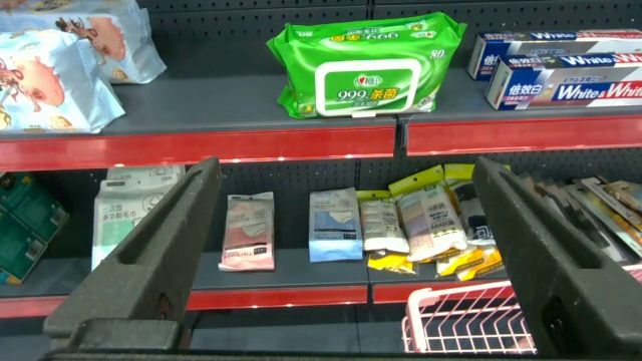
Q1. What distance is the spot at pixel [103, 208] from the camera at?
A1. Approximately 73.0 cm

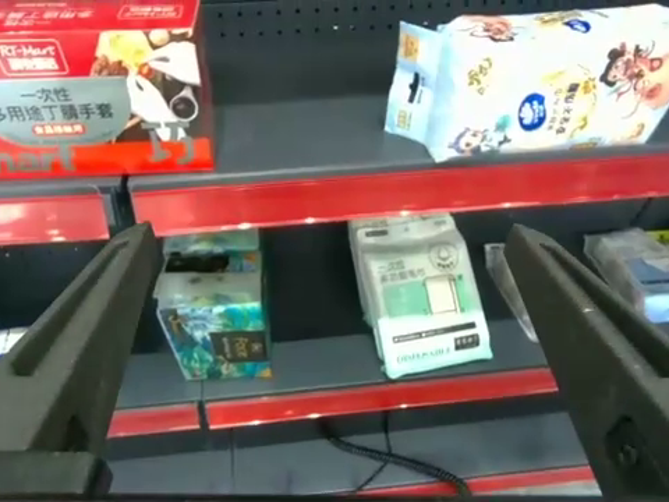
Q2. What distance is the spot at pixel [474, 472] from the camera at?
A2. Approximately 97.9 cm

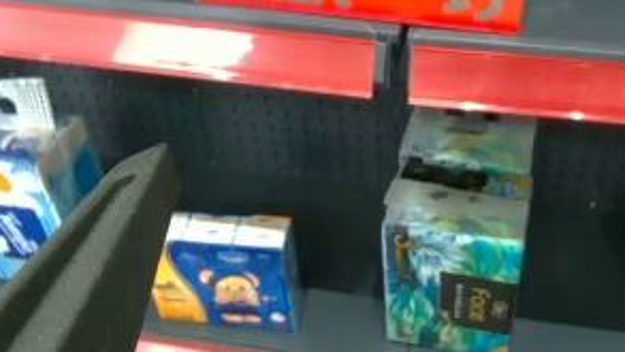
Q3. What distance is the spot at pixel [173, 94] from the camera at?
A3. Approximately 93.3 cm

